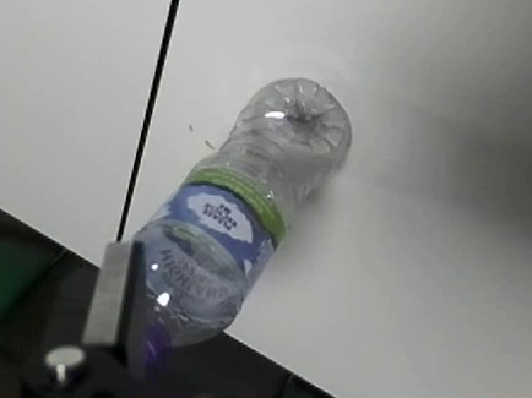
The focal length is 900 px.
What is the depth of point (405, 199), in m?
0.62
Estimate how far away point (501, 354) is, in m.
0.66
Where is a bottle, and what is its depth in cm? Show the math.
Location: (209, 239)
Endpoints: (183, 186), (274, 249)
Span in pixels = sqrt((274 - 183)^2 + (249 - 186)^2) = 111 px
True span: about 6.1 cm
Depth = focal length * true span / span in pixels = 900 * 6.1 / 111 = 49.5 cm
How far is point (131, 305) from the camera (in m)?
0.14
